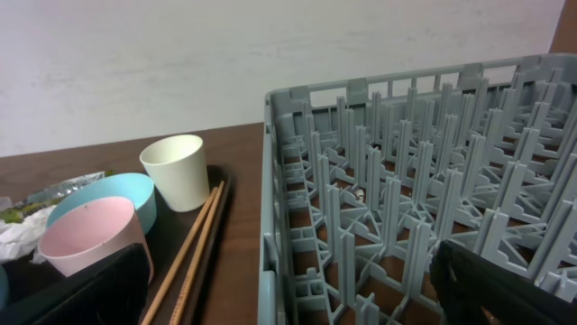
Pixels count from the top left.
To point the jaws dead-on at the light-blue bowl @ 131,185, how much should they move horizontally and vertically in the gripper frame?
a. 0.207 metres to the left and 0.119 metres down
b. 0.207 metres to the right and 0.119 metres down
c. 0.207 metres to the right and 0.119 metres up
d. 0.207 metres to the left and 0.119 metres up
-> a
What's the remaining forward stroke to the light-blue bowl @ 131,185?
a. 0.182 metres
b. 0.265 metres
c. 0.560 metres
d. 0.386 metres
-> b
